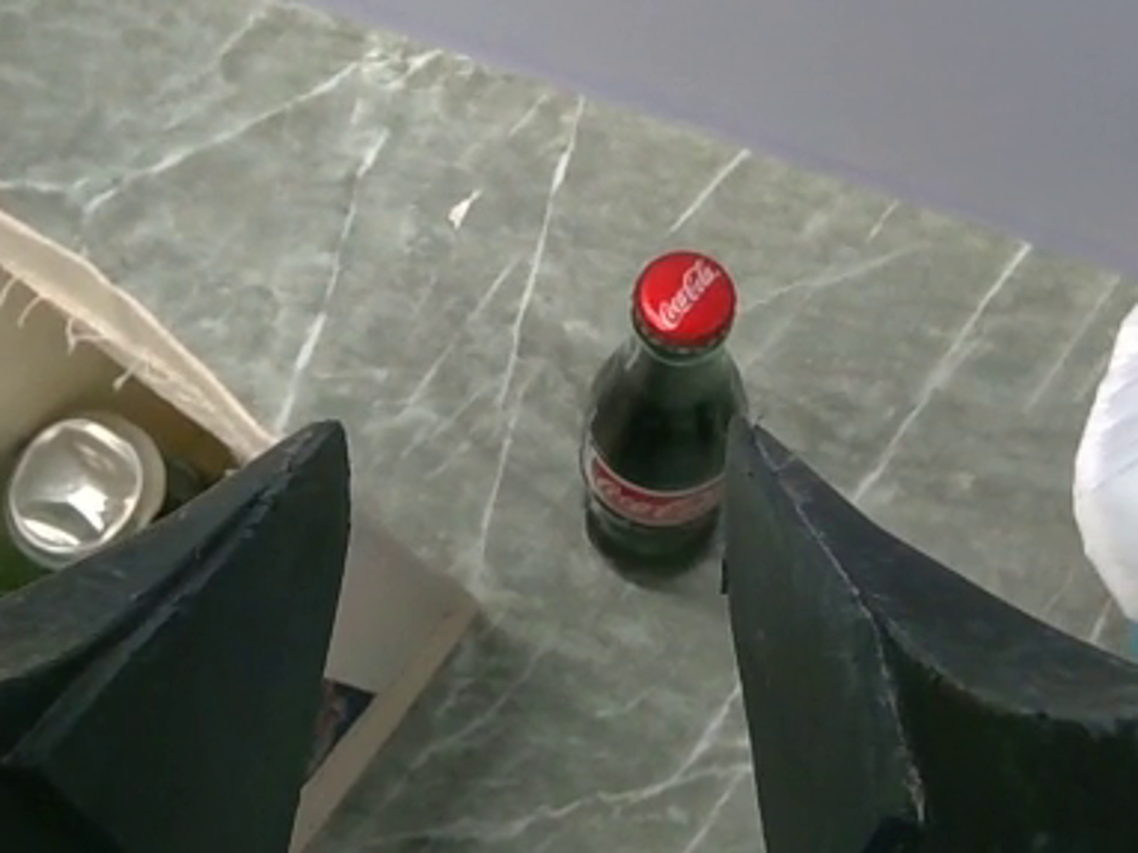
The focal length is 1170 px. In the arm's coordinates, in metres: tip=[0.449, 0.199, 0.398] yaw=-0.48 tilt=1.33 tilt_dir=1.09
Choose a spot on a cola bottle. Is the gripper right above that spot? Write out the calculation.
Cola bottle: pixel (667, 417)
Where the gripper would land: (588, 745)
Offset right in the picture ≈ 0.028 m
Offset up in the picture ≈ 0.076 m
Picture right, in the arm's axes = (cos(yaw), sin(yaw)) = (cos(-0.48), sin(-0.48)) = (0.887, -0.462)
Picture up, in the arm's axes = (-sin(yaw), cos(yaw)) = (0.462, 0.887)
Move = offset right × picture right + offset up × picture up = 0.028 × (0.887, -0.462) + 0.076 × (0.462, 0.887) = (0.060, 0.054) m
New position = tip + move = (0.449, 0.199) + (0.060, 0.054) = (0.509, 0.253) m
Length of the move = √(0.060² + 0.054²) = 0.081 m
Lined up (within 0.02 m)? 0.081 ≥ 0.02, so no
